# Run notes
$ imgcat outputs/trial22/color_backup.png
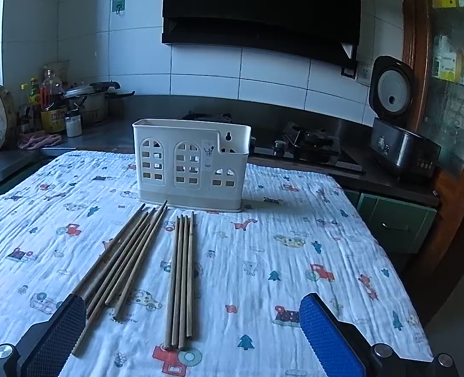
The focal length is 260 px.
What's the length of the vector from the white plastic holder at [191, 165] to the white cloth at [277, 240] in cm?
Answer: 18.1
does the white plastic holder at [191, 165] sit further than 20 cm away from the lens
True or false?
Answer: True.
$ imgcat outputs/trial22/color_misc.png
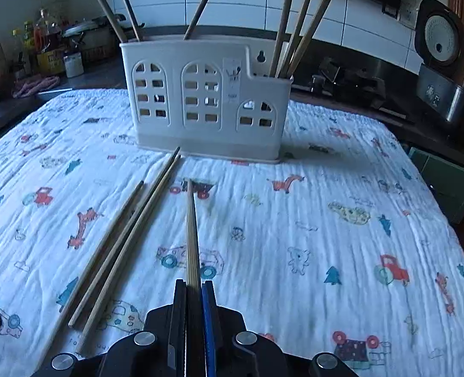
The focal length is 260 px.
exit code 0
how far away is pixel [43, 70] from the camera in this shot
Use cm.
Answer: 71.8
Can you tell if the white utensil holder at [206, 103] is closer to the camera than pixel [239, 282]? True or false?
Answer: False.
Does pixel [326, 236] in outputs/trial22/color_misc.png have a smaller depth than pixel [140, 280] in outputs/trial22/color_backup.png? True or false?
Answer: True.
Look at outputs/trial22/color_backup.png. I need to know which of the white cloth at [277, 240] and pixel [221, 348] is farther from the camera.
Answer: white cloth at [277, 240]
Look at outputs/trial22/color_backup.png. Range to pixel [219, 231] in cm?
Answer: 39.8
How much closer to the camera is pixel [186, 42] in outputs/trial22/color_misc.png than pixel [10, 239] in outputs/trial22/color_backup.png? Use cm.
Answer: 6.7
